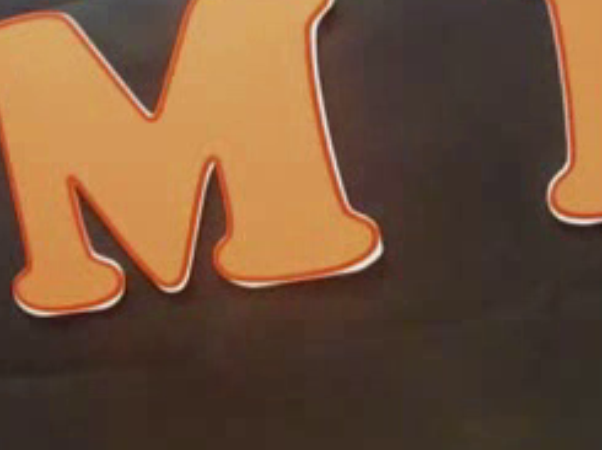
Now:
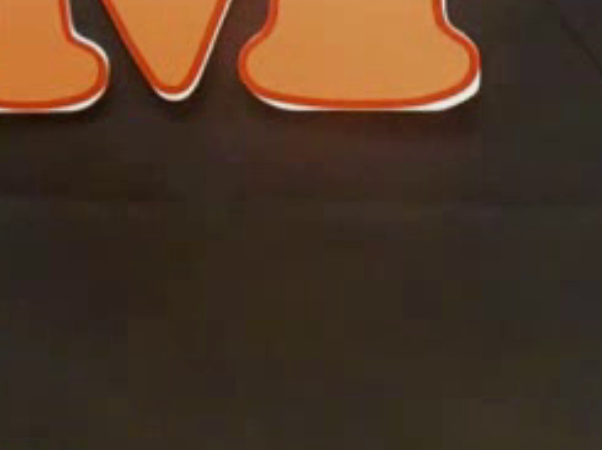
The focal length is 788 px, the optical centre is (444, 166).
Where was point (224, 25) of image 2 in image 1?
[199, 235]
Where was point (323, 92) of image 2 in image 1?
[276, 271]
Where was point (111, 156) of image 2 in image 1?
[136, 335]
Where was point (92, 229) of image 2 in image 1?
[132, 387]
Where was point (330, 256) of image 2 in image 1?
[308, 382]
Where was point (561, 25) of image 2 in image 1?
[430, 193]
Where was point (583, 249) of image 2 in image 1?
[490, 347]
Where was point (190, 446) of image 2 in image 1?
out of view
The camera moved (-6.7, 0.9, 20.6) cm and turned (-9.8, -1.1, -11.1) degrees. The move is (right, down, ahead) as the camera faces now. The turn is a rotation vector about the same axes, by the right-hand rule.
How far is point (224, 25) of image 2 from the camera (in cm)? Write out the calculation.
Match in image 1: (199, 235)
Lens distortion: too large to triangulate
Estimated depth ≈ 47.5 cm
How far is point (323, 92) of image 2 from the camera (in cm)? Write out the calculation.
Match in image 1: (276, 271)
Lens distortion: too large to triangulate
Estimated depth ≈ 49.6 cm
